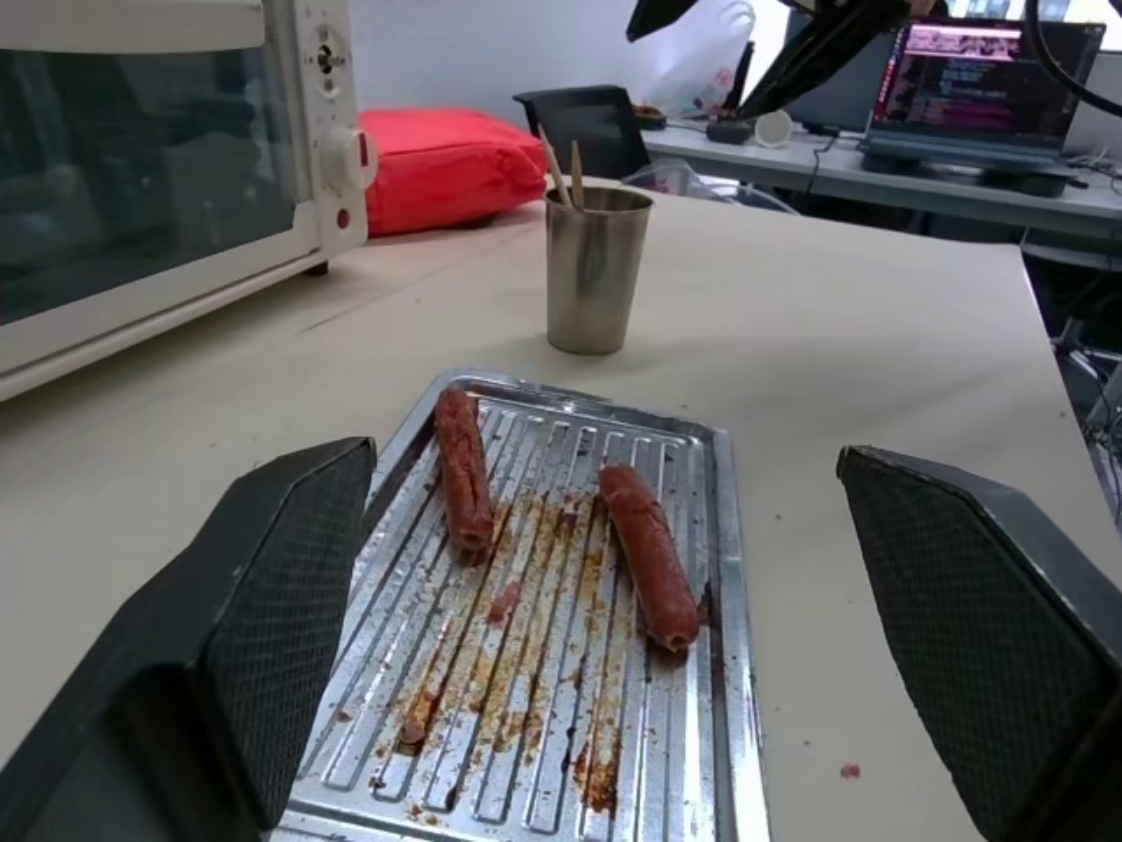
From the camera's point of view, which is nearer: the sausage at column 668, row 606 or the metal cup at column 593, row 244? The sausage.
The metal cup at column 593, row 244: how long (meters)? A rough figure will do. Roughly 0.10 m.
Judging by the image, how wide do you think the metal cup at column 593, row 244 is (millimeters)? Roughly 53 mm.
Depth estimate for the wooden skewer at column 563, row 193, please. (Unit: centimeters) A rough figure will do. Roughly 40 cm.
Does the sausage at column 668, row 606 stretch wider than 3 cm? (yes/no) No.
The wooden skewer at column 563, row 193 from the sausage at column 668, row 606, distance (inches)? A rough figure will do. Roughly 10 in.
